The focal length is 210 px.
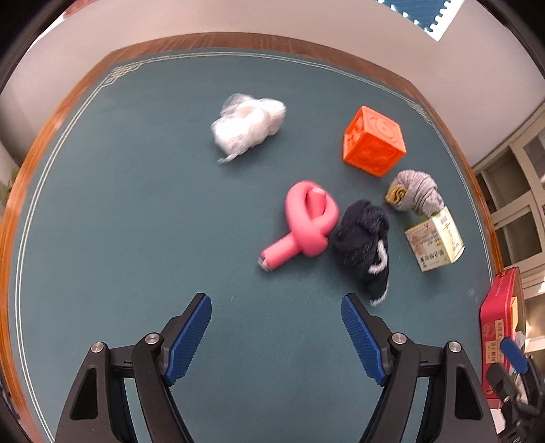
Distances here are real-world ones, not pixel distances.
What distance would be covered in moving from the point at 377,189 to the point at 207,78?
0.928 ft

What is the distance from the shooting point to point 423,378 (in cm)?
15.3

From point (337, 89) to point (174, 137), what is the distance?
0.280 m

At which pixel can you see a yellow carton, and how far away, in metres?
(434,240), 0.165 metres

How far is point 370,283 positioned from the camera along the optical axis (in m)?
0.150

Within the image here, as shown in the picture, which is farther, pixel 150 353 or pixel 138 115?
pixel 138 115

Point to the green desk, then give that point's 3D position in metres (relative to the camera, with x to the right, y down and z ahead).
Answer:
[136,222], at (-0.119, -0.015, 0.151)

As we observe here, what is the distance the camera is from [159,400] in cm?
4.1

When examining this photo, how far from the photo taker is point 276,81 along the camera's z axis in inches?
9.97

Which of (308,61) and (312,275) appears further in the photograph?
(308,61)

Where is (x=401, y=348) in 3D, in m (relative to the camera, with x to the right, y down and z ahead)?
(0.049, 0.042, 0.063)

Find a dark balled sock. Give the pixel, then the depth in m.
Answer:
(363, 244), 0.138 m

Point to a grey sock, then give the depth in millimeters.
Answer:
(417, 191), 165 millimeters

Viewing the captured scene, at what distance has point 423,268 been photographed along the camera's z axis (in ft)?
0.620

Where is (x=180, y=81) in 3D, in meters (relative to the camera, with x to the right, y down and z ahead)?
(-0.141, -0.233, 0.220)

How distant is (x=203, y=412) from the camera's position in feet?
0.376

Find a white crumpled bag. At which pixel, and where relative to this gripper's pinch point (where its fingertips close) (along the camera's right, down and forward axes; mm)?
(247, 126), offset (-25, -136, 37)

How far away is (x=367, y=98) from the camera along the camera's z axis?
0.967ft

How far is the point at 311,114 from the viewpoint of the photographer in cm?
23.6

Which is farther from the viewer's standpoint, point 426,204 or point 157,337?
point 426,204

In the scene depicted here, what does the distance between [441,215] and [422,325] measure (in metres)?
0.119

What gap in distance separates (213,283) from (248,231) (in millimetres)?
50

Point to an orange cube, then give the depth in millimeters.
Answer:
[373, 141], 178 millimeters
